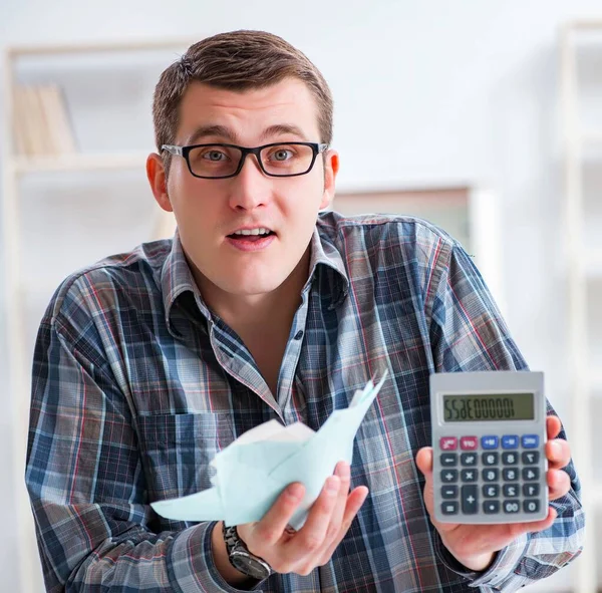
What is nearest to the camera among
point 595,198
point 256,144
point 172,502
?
point 172,502

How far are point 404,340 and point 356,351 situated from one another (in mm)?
72

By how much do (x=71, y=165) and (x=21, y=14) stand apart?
668 mm

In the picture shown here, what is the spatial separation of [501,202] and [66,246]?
1.59 metres

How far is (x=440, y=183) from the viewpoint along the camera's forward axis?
3.09m

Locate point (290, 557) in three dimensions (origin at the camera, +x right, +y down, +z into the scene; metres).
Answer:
(-0.01, 0.28, 0.89)

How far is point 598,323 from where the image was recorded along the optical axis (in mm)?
3041

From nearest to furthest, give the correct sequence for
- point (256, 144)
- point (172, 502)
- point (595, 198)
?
point (172, 502), point (256, 144), point (595, 198)

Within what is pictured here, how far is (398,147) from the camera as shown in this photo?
122 inches

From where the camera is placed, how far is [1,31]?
3.08 meters

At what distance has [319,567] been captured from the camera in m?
1.17

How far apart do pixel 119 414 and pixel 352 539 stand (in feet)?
1.21

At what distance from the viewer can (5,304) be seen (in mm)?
3082

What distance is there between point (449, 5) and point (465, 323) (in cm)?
216

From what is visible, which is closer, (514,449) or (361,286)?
(514,449)

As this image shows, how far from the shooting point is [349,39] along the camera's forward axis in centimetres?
308

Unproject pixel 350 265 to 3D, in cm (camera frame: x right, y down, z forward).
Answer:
(8, -5, 130)

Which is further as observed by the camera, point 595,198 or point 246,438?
point 595,198

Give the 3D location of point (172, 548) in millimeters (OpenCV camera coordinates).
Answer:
(-156, 305, 1022)

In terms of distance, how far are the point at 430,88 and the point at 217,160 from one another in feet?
6.81

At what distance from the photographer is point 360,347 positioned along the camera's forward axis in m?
1.24

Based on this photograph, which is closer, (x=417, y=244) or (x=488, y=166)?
(x=417, y=244)

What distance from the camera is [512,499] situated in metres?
0.91
